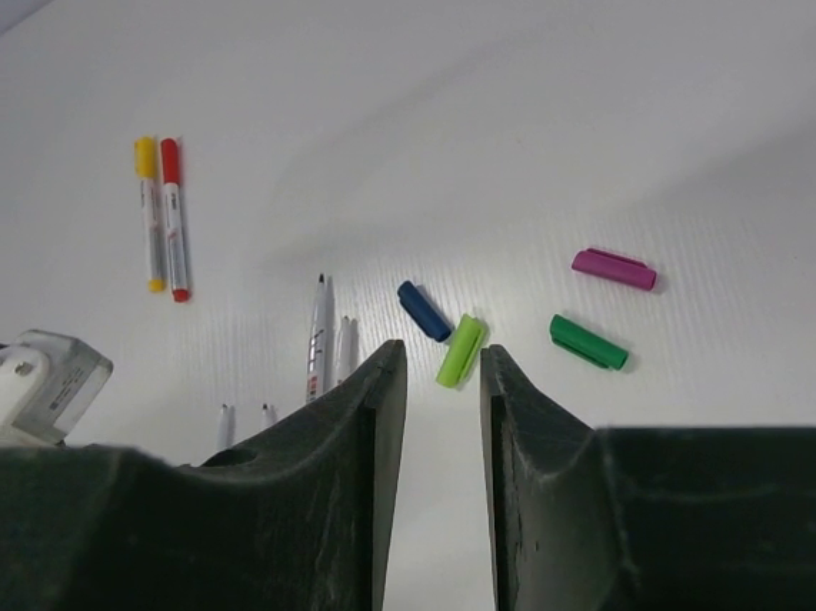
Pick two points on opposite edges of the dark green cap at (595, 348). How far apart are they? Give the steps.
Physical span ≈ 4.1 cm
Edges: (550, 326), (624, 363)
Apparent span = √((624 - 550)² + (363 - 326)²) = 83 px
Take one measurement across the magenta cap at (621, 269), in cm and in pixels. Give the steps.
Physical span ≈ 4.2 cm
Edges: (575, 257), (655, 278)
Apparent span = √((655 - 575)² + (278 - 257)²) = 83 px
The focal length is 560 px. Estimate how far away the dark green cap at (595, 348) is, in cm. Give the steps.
Distance from the camera = focal length · physical span / apparent span = 560 · 4.1 / 83 = 27.7 cm
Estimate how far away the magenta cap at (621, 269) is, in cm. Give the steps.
Distance from the camera = focal length · physical span / apparent span = 560 · 4.2 / 83 = 28.3 cm
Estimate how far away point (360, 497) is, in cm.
9.1
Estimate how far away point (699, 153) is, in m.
0.290
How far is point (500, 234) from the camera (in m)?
0.326
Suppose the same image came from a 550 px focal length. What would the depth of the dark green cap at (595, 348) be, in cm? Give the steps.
Distance from the camera = focal length · physical span / apparent span = 550 · 4.1 / 83 = 27.2 cm
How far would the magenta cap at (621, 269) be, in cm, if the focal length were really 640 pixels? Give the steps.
Distance from the camera = focal length · physical span / apparent span = 640 · 4.2 / 83 = 32.4 cm
